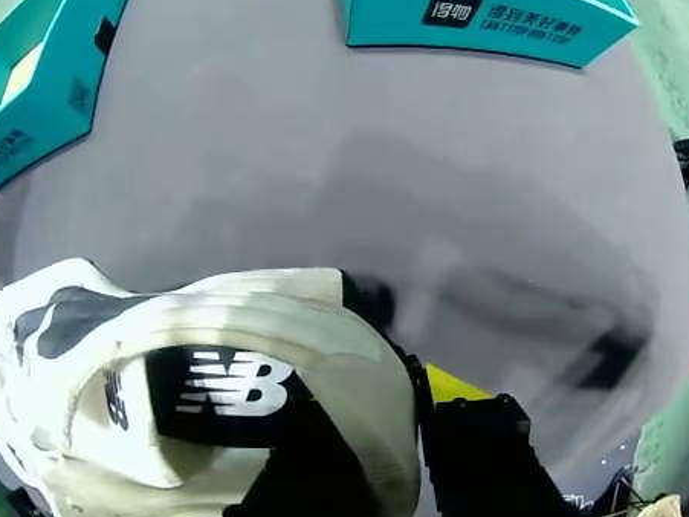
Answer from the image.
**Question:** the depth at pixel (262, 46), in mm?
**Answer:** 324 millimeters

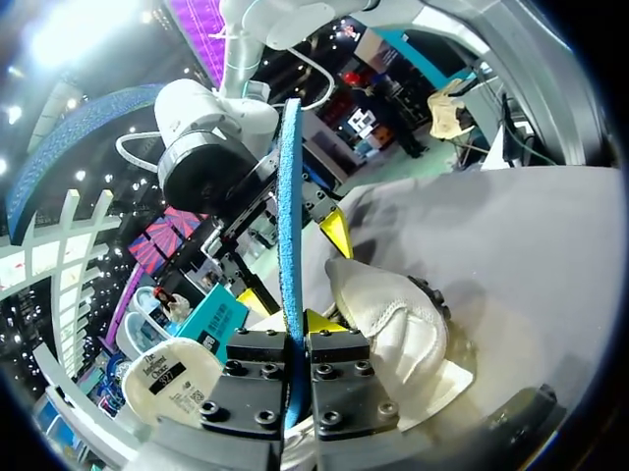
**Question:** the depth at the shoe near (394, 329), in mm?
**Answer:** 84 millimeters

